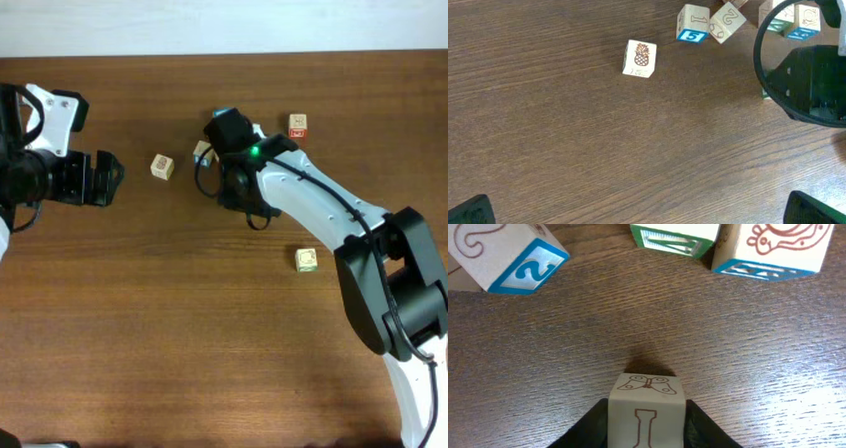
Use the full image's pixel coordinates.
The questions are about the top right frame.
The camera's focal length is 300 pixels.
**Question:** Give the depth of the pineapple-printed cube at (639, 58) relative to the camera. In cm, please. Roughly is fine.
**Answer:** 31 centimeters from the camera.

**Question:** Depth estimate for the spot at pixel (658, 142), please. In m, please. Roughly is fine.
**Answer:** 0.33 meters or so.

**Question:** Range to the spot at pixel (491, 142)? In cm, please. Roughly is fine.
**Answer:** The camera is 30 centimeters from the spot at pixel (491, 142).

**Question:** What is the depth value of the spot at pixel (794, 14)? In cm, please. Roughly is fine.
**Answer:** Around 37 centimeters.

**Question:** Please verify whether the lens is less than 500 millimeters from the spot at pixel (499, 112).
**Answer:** yes

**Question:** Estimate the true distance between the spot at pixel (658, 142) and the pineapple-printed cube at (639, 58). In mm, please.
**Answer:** It comes to 92 millimeters.

